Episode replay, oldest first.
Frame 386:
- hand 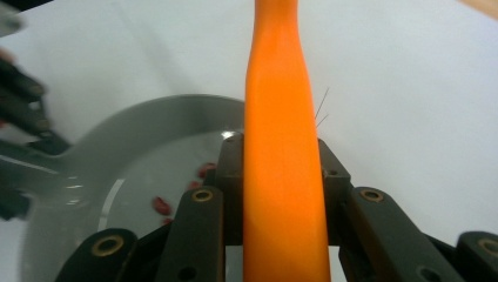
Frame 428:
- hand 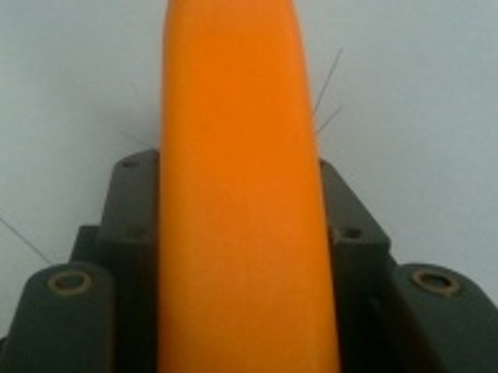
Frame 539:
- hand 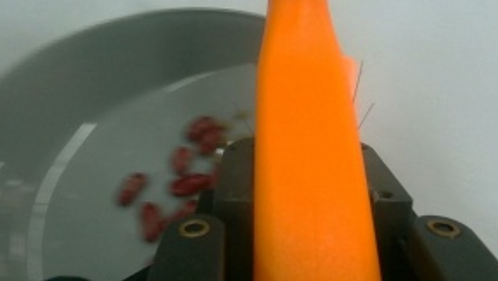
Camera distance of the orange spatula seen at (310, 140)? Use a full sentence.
Looking through the camera, the orange spatula seen at (310, 140) is about 3.2 inches away.

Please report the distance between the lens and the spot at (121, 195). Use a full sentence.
The distance between the camera and the spot at (121, 195) comes out to 6.6 inches.

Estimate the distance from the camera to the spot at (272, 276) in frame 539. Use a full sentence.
The spot at (272, 276) in frame 539 is at a depth of 2.7 inches.

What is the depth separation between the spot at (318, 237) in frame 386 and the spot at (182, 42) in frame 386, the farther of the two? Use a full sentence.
Relative to the spot at (318, 237) in frame 386, the spot at (182, 42) in frame 386 is further back by 7.7 inches.

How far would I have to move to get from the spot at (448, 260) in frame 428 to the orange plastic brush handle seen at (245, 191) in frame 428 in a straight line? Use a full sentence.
The segment joining the spot at (448, 260) in frame 428 and the orange plastic brush handle seen at (245, 191) in frame 428 has a length of 3.7 inches.

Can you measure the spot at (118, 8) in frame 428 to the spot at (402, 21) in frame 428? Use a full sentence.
The straight-line distance between the spot at (118, 8) in frame 428 and the spot at (402, 21) in frame 428 is 3.4 inches.

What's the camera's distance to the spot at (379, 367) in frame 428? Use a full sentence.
The camera is separated from the spot at (379, 367) in frame 428 by 3.1 inches.

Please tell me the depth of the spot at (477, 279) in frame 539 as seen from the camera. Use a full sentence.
The spot at (477, 279) in frame 539 sits 2.2 inches from the camera.

